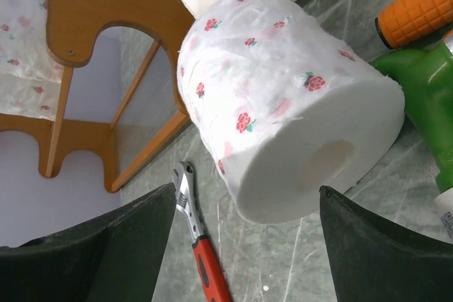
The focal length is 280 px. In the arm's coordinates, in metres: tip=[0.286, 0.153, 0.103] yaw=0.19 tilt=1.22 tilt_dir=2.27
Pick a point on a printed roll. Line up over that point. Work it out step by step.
Printed roll: pixel (288, 111)
Where the gripper would land: (245, 190)
Error right in the picture ≈ 0.037 m
Error up in the picture ≈ 0.036 m
Picture right, in the arm's axes = (cos(yaw), sin(yaw)) = (cos(0.19), sin(0.19)) = (0.982, 0.189)
Picture up, in the arm's axes = (-sin(yaw), cos(yaw)) = (-0.189, 0.982)
Move = error right × picture right + error up × picture up = 0.037 × (0.982, 0.189) + 0.036 × (-0.189, 0.982) = (0.030, 0.042) m
Target = tip + move = (0.286, 0.153) + (0.030, 0.042) = (0.316, 0.195) m
Length of the move = √(0.030² + 0.042²) = 0.052 m
Lined up before moving (within 0.02 m)? 0.052 ≥ 0.02, so no
